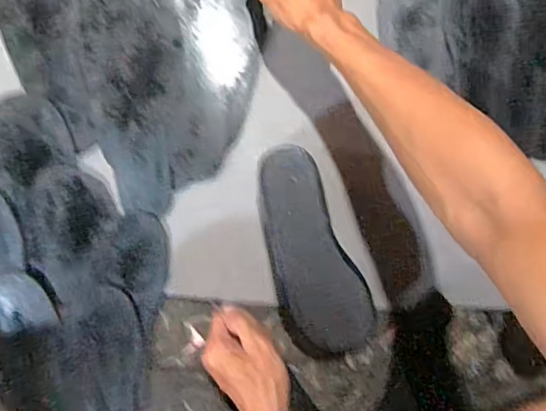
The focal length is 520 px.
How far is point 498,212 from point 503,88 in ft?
1.171

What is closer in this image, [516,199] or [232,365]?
[516,199]

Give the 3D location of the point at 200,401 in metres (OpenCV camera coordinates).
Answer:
(-0.096, 0.259, 0.681)

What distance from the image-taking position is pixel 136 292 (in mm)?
670

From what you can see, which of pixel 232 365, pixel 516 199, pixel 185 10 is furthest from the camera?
pixel 185 10

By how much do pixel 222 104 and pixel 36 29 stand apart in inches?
9.14

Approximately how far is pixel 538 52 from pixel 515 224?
1.356 feet

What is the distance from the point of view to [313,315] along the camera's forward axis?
1.900 ft

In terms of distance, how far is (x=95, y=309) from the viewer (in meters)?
0.665

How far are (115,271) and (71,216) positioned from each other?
8.7cm

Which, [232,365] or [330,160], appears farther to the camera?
[330,160]

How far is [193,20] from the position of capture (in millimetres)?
628

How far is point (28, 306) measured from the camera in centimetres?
65.6

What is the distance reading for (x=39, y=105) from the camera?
0.636 meters

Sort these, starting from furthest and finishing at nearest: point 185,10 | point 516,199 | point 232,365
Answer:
point 185,10, point 232,365, point 516,199

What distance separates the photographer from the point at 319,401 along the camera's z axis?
65.6 cm

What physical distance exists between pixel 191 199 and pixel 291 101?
0.566 ft

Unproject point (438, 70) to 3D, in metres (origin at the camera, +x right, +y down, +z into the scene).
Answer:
(0.209, -0.170, 0.649)

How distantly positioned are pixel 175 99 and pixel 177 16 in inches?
3.85

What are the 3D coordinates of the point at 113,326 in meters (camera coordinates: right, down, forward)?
(-0.205, 0.156, 0.668)

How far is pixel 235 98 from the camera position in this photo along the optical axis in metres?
0.636

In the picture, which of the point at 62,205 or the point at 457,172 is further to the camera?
the point at 62,205

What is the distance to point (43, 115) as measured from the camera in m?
0.638
